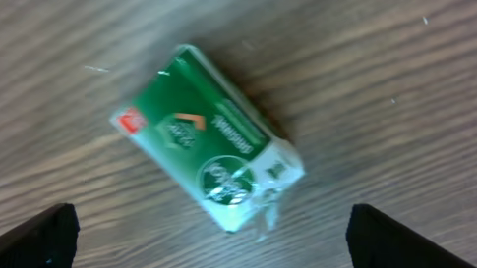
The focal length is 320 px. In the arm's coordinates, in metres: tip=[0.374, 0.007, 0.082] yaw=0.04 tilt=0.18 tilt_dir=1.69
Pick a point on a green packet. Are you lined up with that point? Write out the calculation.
Green packet: pixel (196, 126)
Going straight down, the gripper lands at: (209, 146)
Offset right in the picture ~ -0.007 m
Offset up in the picture ~ 0.010 m
Picture right, in the arm's axes = (cos(yaw), sin(yaw)) = (cos(0.04), sin(0.04)) = (0.999, 0.040)
Picture up, in the arm's axes = (-sin(yaw), cos(yaw)) = (-0.040, 0.999)
Move = offset right * picture right + offset up * picture up = -0.007 * (0.999, 0.040) + 0.010 * (-0.040, 0.999) = (-0.007, 0.010) m
Target = tip + move = (0.374, 0.007) + (-0.007, 0.010) = (0.367, 0.017) m
Length of the move = sqrt((-0.007)**2 + 0.010**2) = 0.012 m
Lined up (within 0.02 m)? 0.012 < 0.02, so yes
